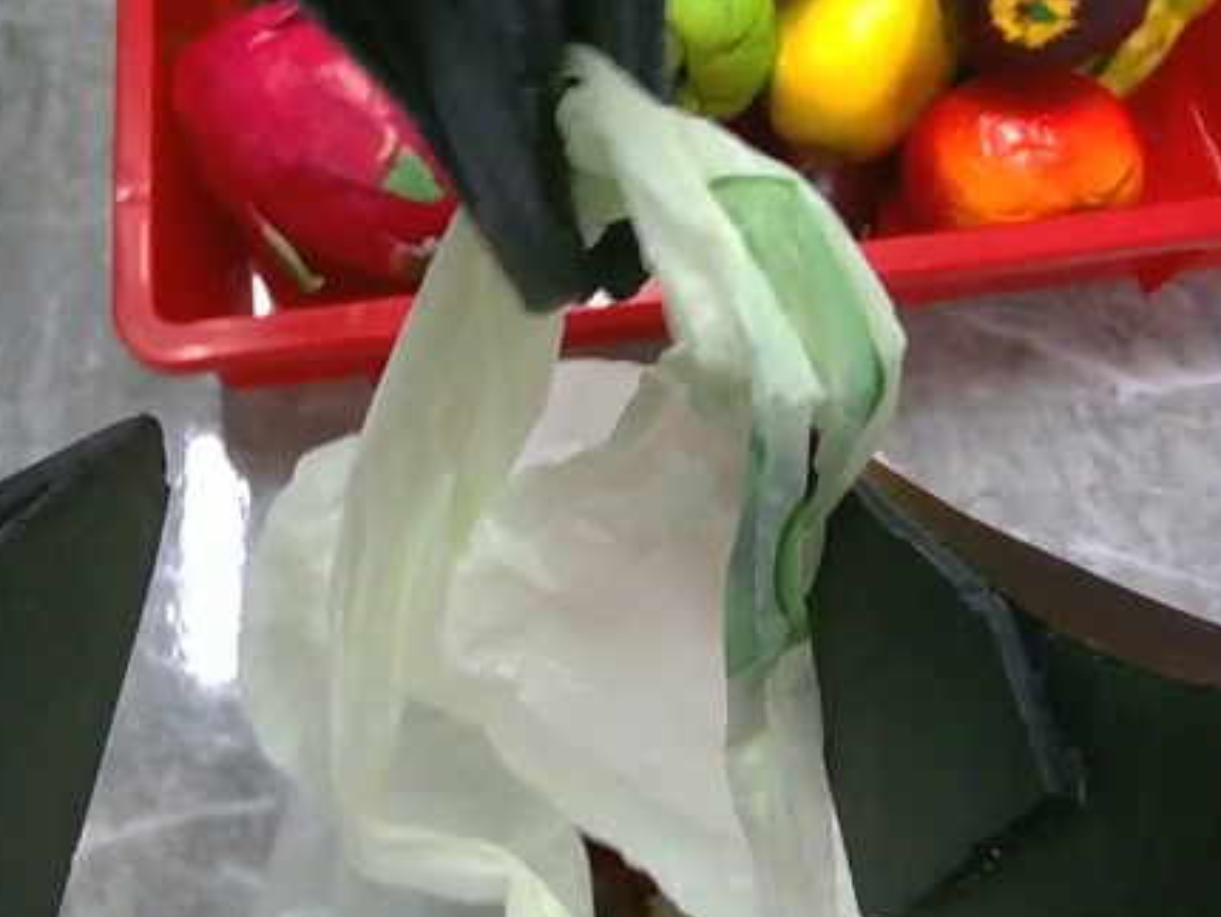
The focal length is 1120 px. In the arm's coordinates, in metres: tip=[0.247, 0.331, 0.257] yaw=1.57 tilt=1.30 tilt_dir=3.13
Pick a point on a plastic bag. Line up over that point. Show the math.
Plastic bag: pixel (526, 614)
Spot straight below the gripper: (463, 462)
Offset right in the image ≈ 0.009 m
Offset up in the image ≈ -0.018 m
Image right, in the arm's axes = (cos(yaw), sin(yaw)) = (cos(1.57), sin(1.57)) = (0.001, 1.000)
Image up, in the arm's axes = (-sin(yaw), cos(yaw)) = (-1.000, 0.001)
Move = offset right × image right + offset up × image up = 0.009 × (0.001, 1.000) + (-0.018) × (-1.000, 0.001) = (0.018, 0.009) m
New position = tip + move = (0.247, 0.331) + (0.018, 0.009) = (0.265, 0.340) m
Distance to move = √(0.018² + 0.009²) = 0.02012 m
Already lined up (within 0.02 m)? 0.02012 ≥ 0.02, so no
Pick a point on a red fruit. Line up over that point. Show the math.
Red fruit: pixel (330, 185)
Spot straight below the gripper: (463, 462)
Offset right in the image ≈ -0.050 m
Offset up in the image ≈ 0.137 m
Image right, in the arm's axes = (cos(yaw), sin(yaw)) = (cos(1.57), sin(1.57)) = (0.001, 1.000)
Image up, in the arm's axes = (-sin(yaw), cos(yaw)) = (-1.000, 0.001)
Move = offset right × image right + offset up × image up = -0.050 × (0.001, 1.000) + 0.137 × (-1.000, 0.001) = (-0.137, -0.050) m
New position = tip + move = (0.247, 0.331) + (-0.137, -0.050) = (0.110, 0.281) m
Distance to move = √((-0.137)² + (-0.050)²) = 0.146 m
Already lined up (within 0.02 m)? 0.146 ≥ 0.02, so no
